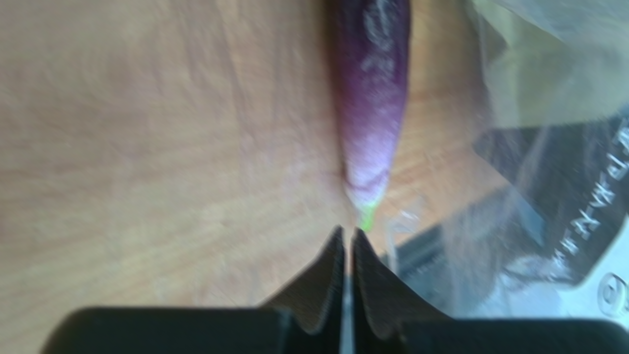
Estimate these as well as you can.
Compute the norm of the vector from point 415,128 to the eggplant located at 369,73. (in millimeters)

102

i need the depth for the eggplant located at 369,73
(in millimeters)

218

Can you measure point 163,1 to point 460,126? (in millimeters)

259

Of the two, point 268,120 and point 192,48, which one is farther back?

point 268,120

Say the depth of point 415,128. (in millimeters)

305

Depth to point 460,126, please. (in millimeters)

345

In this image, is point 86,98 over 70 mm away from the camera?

yes

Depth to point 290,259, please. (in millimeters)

260

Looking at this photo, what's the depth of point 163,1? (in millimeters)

174

